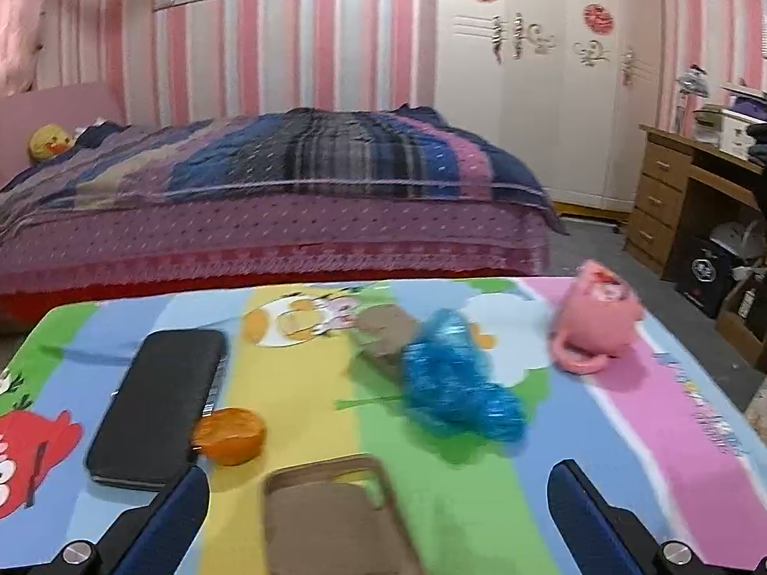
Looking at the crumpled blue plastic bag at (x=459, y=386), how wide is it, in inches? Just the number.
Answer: 2.4
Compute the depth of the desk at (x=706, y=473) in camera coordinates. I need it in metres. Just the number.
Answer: 0.228
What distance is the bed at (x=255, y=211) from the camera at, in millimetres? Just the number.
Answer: 972
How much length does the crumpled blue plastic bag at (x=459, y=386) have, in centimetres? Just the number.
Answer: 8.5
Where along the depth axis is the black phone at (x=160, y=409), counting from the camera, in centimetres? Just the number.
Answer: 26.0
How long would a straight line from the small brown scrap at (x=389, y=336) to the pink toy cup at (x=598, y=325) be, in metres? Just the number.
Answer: 0.177
